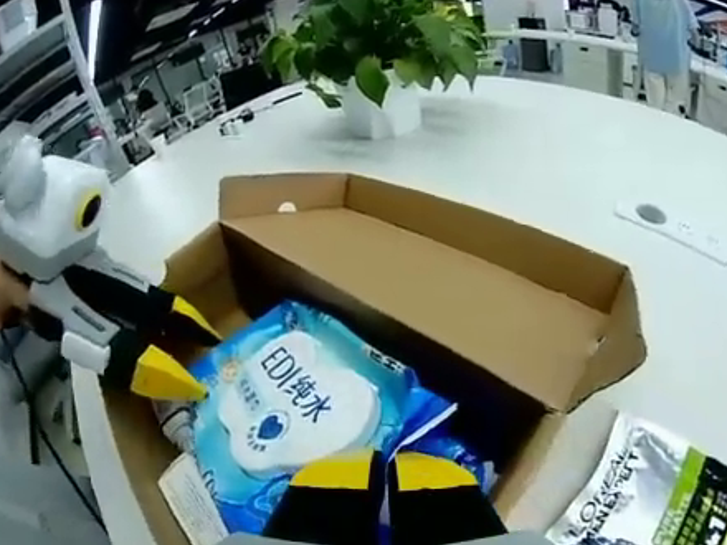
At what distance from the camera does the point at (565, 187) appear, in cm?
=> 36.5 cm
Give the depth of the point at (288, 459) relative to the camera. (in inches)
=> 5.3 in
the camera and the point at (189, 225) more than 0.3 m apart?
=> yes
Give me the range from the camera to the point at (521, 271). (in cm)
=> 25.8 cm
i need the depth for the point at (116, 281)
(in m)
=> 0.208 m
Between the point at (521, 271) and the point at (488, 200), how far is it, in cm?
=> 14.4 cm
